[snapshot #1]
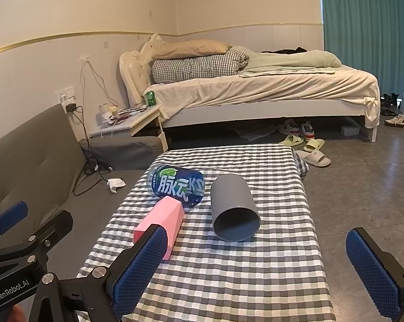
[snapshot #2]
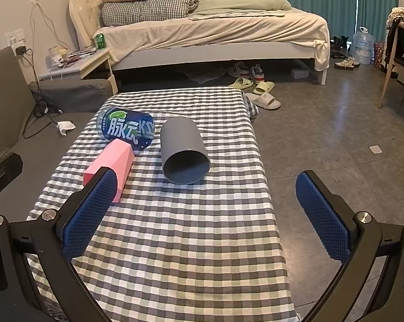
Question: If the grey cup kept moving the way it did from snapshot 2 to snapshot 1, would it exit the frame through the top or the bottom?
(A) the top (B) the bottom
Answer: B

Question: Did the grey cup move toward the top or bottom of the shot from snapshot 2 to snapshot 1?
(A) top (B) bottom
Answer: B

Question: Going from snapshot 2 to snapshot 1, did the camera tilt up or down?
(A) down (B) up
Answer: B

